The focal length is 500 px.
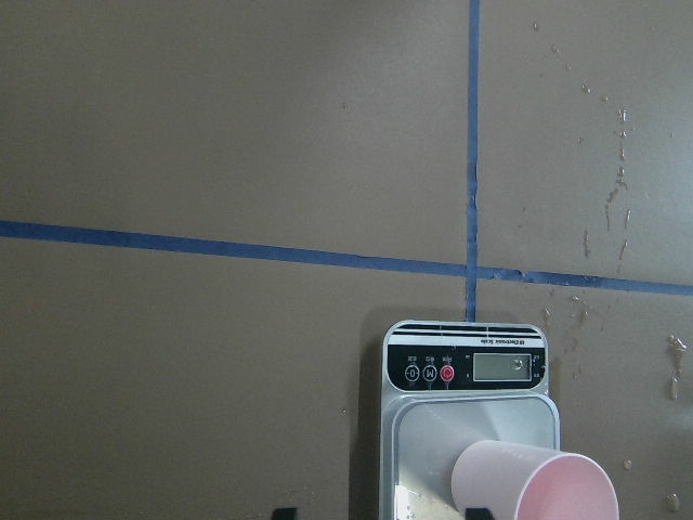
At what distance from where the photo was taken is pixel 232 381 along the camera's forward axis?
1.150 feet

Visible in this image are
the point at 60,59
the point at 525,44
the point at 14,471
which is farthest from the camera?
the point at 525,44

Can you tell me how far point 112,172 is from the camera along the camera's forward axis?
0.34m

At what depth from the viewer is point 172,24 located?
358mm

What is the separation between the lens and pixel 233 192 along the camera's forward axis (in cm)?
36.2

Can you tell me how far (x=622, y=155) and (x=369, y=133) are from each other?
264 millimetres

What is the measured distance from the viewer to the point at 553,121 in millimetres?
465

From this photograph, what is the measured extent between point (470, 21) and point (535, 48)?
0.231ft

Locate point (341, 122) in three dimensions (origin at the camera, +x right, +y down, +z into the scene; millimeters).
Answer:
(-4, -110, 395)

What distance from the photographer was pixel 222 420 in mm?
346

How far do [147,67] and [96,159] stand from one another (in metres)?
0.07

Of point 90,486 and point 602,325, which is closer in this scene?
point 90,486

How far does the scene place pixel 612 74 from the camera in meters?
0.49

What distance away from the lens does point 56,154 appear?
0.33m

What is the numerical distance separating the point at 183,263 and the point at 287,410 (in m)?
0.13

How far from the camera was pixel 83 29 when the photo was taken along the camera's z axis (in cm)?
33.8

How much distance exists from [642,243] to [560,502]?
0.28 metres

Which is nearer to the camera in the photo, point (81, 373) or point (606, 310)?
point (81, 373)

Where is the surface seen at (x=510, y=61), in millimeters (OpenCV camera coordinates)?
(147, -182, 454)

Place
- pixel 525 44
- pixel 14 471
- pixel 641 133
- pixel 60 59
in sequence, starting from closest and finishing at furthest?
pixel 14 471 → pixel 60 59 → pixel 525 44 → pixel 641 133

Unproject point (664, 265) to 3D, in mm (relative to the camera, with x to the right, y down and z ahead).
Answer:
(312, 3, 495)

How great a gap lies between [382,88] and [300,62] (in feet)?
0.23

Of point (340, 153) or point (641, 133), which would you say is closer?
point (340, 153)
